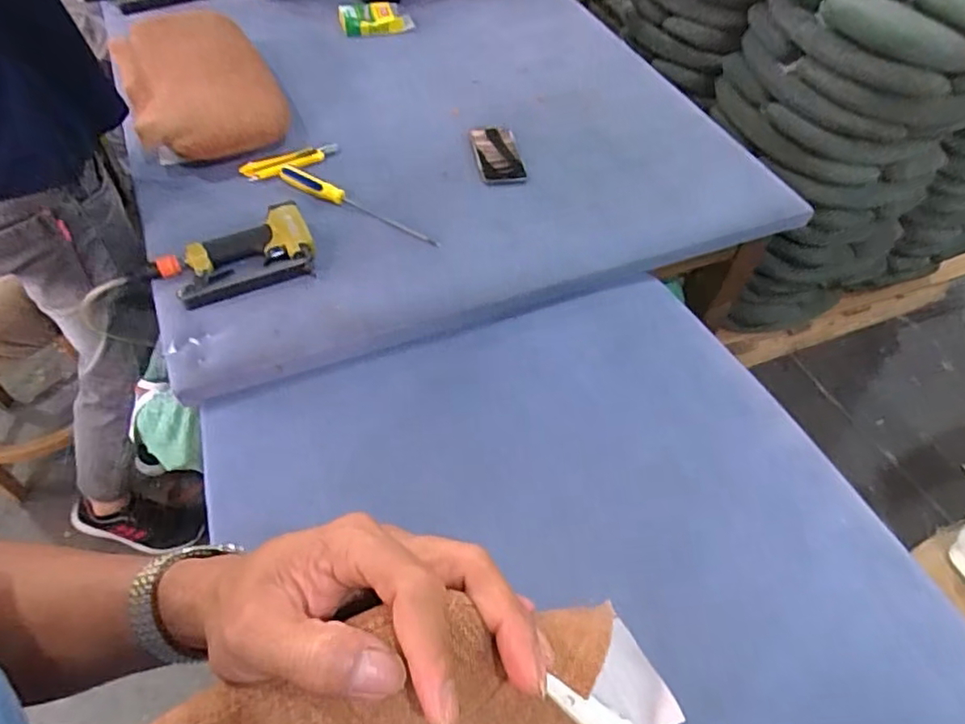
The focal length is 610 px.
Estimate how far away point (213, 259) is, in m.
0.872
